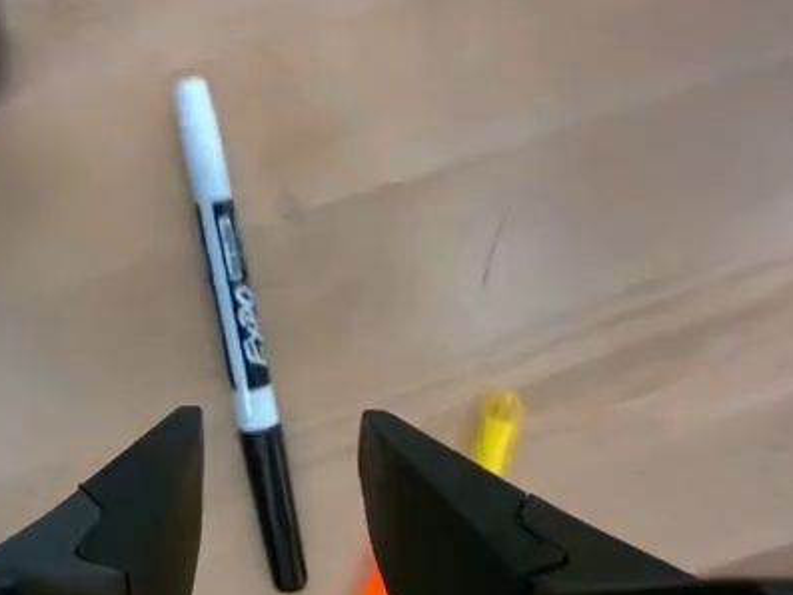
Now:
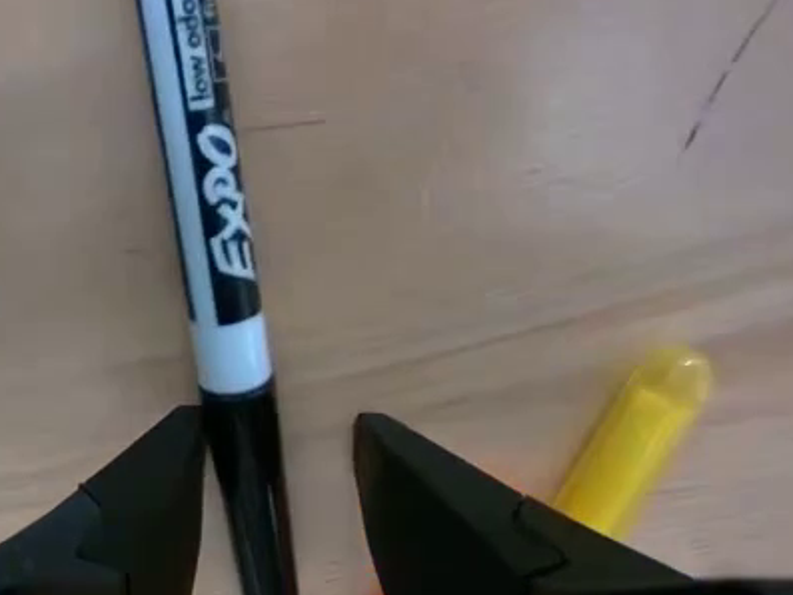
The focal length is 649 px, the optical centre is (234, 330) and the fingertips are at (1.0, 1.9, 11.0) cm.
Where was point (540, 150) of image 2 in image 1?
[409, 291]
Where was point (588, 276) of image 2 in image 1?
[445, 355]
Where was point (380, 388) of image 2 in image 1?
[345, 428]
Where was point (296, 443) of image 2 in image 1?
[298, 469]
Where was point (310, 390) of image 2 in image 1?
[303, 434]
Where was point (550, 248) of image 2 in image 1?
[423, 342]
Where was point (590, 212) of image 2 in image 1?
[440, 322]
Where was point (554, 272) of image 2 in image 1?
[427, 354]
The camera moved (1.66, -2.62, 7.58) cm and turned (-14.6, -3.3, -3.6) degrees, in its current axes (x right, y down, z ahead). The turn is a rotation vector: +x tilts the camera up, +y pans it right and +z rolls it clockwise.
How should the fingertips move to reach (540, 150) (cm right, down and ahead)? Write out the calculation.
Same point in image 1: (409, 291)
Lens distortion: small
With the camera's turn undone = (409, 291) rotated by (14.6, 3.3, 3.6) degrees = (467, 130)
Shift in x = 467 − 540 = -73 px
Pixels from centre = 467 − 234 = 233 px
Depth = (focal length × move right − pixels from centre × move ahead) ÷ shift = (649 × 1.66 − 233 × 7.58) ÷ (-73) = (1077.34 − 1766.14) ÷ (-73) = -688.8 ÷ (-73) = 9.4 cm
Right of the camera = (x − centre x) × depth ÷ focal length = (540 − 234) × 9.4 ÷ 649 = 4.4 cm
Down from the camera = (y − centre y) × depth ÷ focal length = (150 − 330) × 9.4 ÷ 649 = -2.6 cm
Offset = (right, down, depth) − fingertips = (4.4, -2.6, 9.4) − (1.0, 1.9, 11.0) = (3.4, -4.5, -1.6) cm
Between the fingers? no
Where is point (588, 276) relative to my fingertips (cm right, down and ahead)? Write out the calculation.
Same point in image 1: (445, 355)
Lens distortion: small
With the camera's turn undone = (445, 355) rotated by (14.6, 3.3, 3.6) degrees = (495, 201)
Shift in x = 495 − 588 = -93 px
Pixels from centre = 495 − 234 = 261 px
Depth = (focal length × move right − pixels from centre × move ahead) ÷ shift = (649 × 1.66 − 261 × 7.58) ÷ (-93) = (1077.34 − 1978.38) ÷ (-93) = -901.04 ÷ (-93) = 9.7 cm
Right of the camera = (x − centre x) × depth ÷ focal length = (588 − 234) × 9.7 ÷ 649 = 5.3 cm
Down from the camera = (y − centre y) × depth ÷ focal length = (276 − 330) × 9.7 ÷ 649 = -0.8 cm
Offset = (right, down, depth) − fingertips = (5.3, -0.8, 9.7) − (1.0, 1.9, 11.0) = (4.3, -2.7, -1.3) cm
Between the fingers? no
